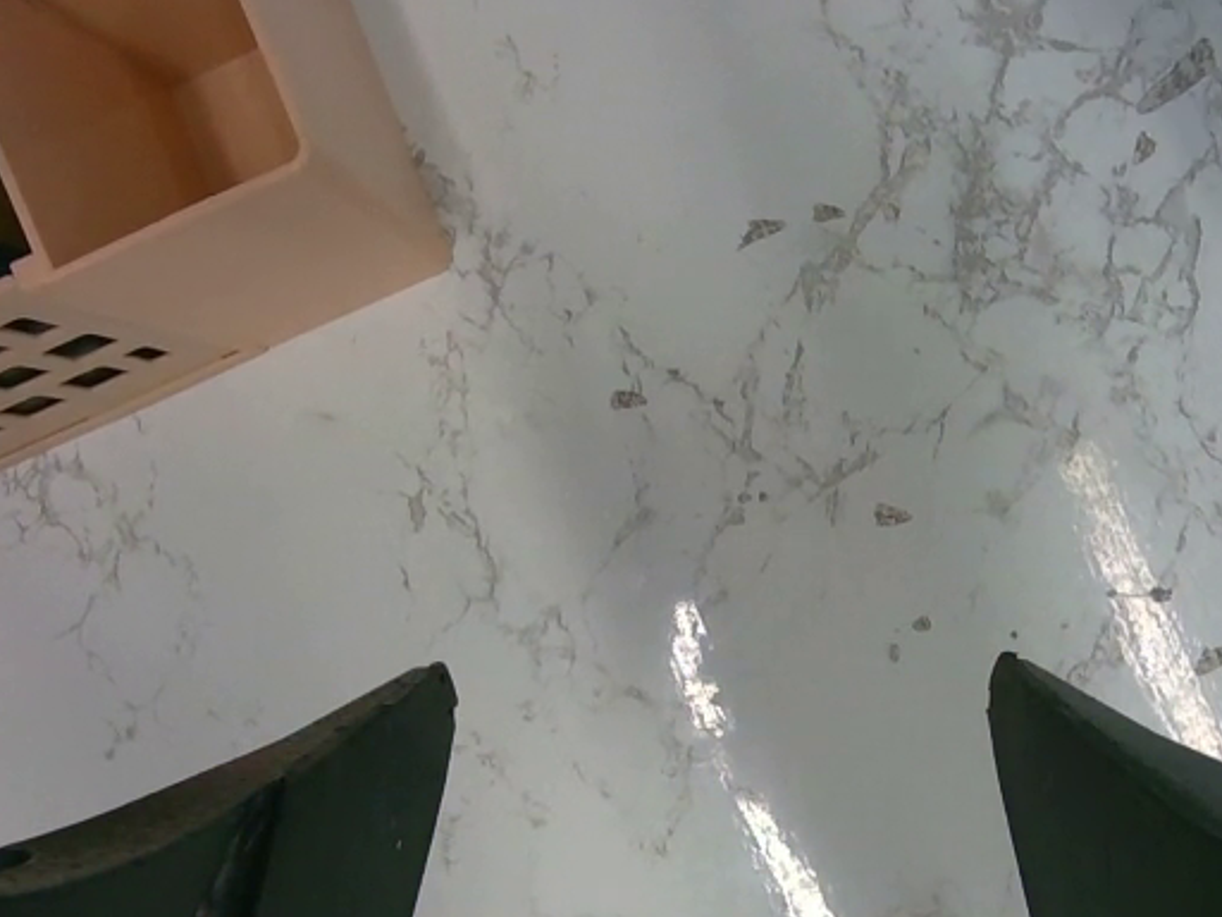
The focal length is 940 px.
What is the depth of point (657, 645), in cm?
28.5
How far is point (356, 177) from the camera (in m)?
0.21
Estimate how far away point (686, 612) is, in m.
0.28
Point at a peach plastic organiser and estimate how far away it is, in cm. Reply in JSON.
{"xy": [201, 156], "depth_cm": 27.8}
